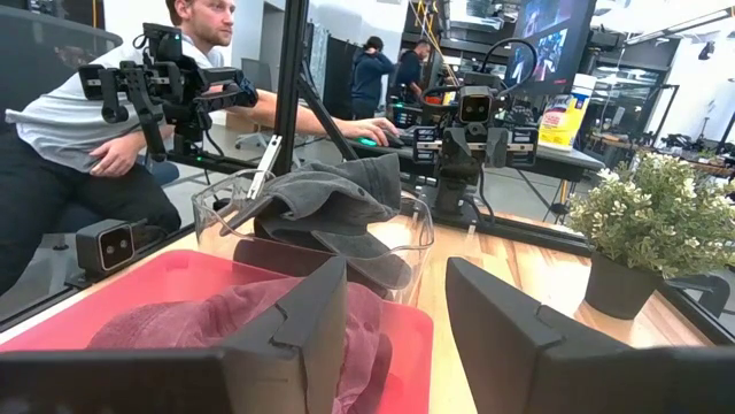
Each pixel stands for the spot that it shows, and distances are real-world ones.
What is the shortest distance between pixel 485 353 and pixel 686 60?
19.223 feet

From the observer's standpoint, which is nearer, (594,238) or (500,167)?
(594,238)

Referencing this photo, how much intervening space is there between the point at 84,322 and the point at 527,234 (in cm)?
71.1

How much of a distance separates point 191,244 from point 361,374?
354 mm

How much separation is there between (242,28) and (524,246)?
5427 millimetres

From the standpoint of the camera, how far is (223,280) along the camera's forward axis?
35.3cm

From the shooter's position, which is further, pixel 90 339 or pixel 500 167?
pixel 500 167

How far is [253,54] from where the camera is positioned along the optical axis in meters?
5.244

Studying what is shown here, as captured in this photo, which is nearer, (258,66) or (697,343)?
(697,343)

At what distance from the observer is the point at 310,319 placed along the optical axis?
0.066 meters

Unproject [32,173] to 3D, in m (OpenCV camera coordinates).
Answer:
(-0.715, -0.077, 0.796)

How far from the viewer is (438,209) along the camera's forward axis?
76.5 centimetres

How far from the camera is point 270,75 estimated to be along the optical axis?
524.7 centimetres

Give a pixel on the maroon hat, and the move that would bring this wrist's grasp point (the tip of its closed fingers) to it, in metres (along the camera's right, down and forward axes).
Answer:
(218, 323), offset (-0.118, 0.067, 0.166)

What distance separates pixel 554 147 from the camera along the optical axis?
3.569 ft

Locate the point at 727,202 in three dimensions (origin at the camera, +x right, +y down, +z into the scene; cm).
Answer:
(39.6, -0.6, 40.0)

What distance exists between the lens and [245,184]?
2.454 feet

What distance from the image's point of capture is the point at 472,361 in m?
0.086
